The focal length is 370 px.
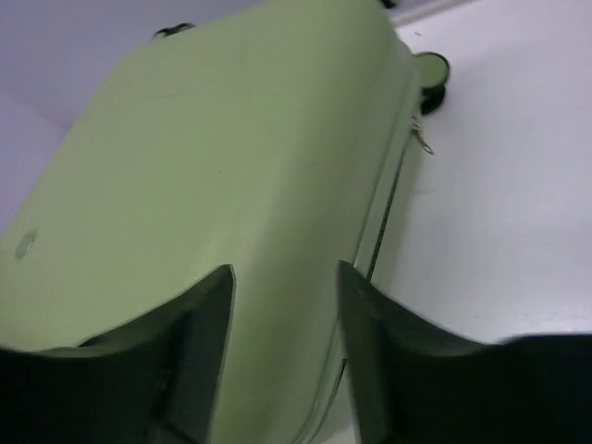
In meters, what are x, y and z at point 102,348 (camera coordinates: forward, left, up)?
(0.067, 0.036, -0.023)

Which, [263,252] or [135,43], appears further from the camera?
[135,43]

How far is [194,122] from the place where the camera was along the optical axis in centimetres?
28.7

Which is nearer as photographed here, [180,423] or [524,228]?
[180,423]

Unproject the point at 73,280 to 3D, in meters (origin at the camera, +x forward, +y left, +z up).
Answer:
(0.268, 0.164, -0.041)

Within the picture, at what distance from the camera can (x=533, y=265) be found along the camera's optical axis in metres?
0.340

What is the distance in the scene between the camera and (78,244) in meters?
0.285

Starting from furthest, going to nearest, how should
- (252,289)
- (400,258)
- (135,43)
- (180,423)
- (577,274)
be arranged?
(135,43) > (400,258) > (577,274) > (252,289) > (180,423)

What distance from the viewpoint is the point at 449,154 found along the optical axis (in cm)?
43.2

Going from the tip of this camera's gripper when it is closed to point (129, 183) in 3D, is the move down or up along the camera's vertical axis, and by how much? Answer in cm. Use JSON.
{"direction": "up", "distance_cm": 5.3}

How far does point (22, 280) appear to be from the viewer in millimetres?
301

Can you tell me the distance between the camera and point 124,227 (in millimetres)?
267

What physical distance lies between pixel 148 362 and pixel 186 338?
2.0cm

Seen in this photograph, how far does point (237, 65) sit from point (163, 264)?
174 millimetres

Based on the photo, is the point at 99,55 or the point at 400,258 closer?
the point at 400,258

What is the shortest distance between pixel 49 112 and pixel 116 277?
2.446 feet

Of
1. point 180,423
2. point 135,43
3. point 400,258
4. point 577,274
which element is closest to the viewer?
point 180,423

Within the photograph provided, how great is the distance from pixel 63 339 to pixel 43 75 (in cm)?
70.1

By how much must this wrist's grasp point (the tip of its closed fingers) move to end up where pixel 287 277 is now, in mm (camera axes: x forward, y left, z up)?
(68, -1, -12)

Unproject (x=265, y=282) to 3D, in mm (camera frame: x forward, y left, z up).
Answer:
(209, 17, -33)

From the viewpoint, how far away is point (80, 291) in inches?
10.12

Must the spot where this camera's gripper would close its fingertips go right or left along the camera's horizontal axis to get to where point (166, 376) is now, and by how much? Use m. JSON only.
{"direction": "left", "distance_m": 0.021}

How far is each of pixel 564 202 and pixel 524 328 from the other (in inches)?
5.23

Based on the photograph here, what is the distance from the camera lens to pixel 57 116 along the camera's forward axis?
0.810 m

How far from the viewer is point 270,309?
0.210 metres

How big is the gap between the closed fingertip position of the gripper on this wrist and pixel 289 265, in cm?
7.0

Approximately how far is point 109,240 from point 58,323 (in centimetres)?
6.6
